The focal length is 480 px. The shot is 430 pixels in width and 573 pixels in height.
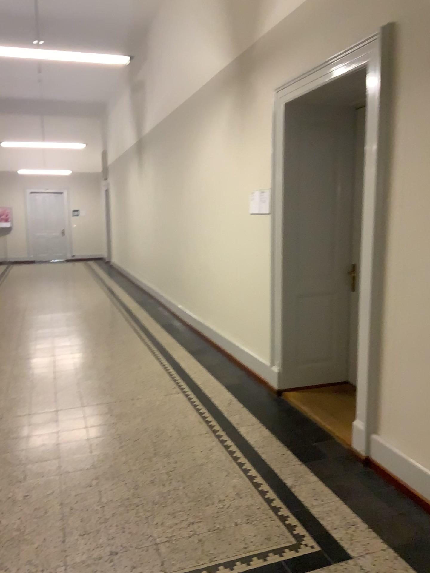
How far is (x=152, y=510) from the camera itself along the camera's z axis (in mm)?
2441

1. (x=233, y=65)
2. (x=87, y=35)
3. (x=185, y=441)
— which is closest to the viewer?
(x=185, y=441)

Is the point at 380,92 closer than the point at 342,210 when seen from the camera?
Yes

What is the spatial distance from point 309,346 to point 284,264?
76cm

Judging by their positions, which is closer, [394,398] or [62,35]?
[394,398]

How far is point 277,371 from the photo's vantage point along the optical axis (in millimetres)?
3953

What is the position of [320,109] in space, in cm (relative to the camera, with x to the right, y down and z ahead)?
(84, -134, 376)

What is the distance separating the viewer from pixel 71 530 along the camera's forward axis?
2297 mm

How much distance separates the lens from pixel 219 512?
2.42 meters

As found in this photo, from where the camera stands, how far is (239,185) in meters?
4.68

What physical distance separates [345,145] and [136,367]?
277cm

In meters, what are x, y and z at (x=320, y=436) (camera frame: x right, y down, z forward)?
(0.72, 1.05, 3.22)

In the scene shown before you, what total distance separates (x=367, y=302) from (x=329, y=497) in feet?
3.59

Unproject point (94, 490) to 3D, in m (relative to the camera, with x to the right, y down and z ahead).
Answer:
(-0.66, 1.15, 2.62)

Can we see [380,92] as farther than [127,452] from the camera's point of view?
No

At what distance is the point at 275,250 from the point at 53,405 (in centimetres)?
215

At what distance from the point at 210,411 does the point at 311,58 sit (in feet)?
8.77

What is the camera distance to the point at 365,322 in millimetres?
2818

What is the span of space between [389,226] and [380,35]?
1047mm

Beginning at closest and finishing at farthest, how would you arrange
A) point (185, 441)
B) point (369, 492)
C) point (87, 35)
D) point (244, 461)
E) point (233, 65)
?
point (369, 492), point (244, 461), point (185, 441), point (87, 35), point (233, 65)

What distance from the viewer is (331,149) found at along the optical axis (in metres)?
3.86

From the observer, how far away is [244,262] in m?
4.68

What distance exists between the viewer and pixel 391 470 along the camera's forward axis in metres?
2.70
